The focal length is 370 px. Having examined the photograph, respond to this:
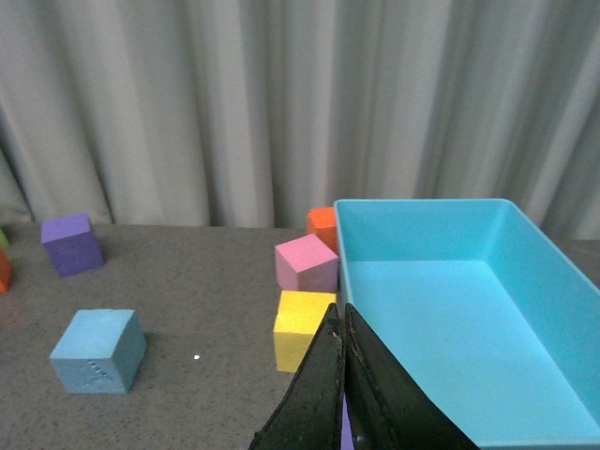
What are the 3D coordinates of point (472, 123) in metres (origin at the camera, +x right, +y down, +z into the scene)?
(0.269, -0.167, 0.583)

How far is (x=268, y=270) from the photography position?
0.543m

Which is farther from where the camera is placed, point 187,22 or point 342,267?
point 187,22

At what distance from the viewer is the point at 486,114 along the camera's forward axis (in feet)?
1.828

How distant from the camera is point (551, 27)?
1.624 feet

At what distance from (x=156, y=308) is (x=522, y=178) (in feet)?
1.998

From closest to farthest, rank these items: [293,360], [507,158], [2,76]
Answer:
[293,360] < [2,76] < [507,158]

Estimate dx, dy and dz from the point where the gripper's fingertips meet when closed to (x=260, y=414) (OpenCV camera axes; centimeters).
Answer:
(-4.7, 15.5, 25.5)

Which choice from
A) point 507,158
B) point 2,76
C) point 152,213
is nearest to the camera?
point 2,76

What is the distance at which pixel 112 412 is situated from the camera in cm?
36.0

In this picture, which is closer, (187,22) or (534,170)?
(187,22)

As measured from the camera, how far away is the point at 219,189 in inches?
25.15

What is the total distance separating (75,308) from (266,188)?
32.0 cm

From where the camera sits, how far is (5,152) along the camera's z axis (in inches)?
23.76

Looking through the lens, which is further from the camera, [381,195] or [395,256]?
[381,195]

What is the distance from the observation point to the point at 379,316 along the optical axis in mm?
462

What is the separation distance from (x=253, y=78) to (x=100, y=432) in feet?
1.472

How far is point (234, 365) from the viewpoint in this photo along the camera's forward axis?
0.404 metres

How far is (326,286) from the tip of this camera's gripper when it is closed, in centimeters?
37.8

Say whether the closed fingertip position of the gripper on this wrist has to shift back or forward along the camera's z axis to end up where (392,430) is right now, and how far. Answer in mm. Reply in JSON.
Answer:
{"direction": "back", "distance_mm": 40}

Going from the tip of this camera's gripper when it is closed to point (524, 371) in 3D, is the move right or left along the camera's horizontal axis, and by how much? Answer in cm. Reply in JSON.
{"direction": "right", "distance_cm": 23.1}

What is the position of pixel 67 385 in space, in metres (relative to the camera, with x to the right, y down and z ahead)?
(-0.231, 0.154, 0.365)

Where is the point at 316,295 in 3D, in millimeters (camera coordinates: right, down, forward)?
(17, 71, 401)

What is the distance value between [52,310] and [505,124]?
676 millimetres

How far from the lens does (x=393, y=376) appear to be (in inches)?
2.85

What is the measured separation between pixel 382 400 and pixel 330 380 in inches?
0.40

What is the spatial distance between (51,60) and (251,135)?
287 mm
